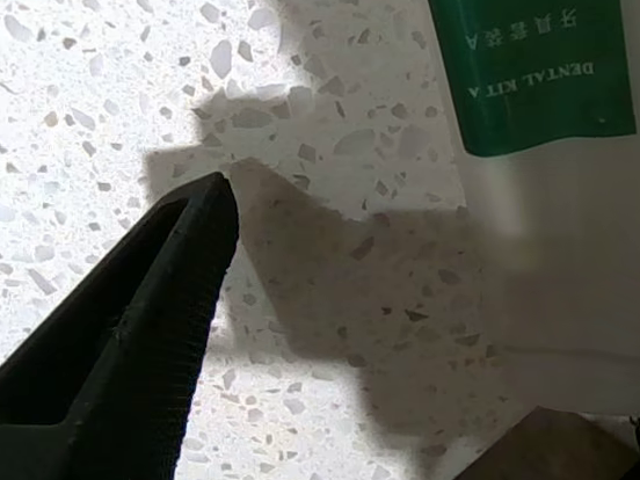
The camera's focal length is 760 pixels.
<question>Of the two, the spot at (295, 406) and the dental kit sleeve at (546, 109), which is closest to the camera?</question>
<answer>The dental kit sleeve at (546, 109) is in front.</answer>
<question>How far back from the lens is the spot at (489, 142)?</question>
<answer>Estimated at 11.2 centimetres.</answer>
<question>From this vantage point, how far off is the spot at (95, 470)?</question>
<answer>I'd estimate 9.0 centimetres.</answer>
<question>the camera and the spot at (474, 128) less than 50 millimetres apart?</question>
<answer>No.</answer>
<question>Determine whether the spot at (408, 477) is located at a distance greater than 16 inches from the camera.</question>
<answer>No.</answer>
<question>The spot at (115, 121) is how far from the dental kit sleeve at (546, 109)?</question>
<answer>My estimate is 7.3 centimetres.</answer>
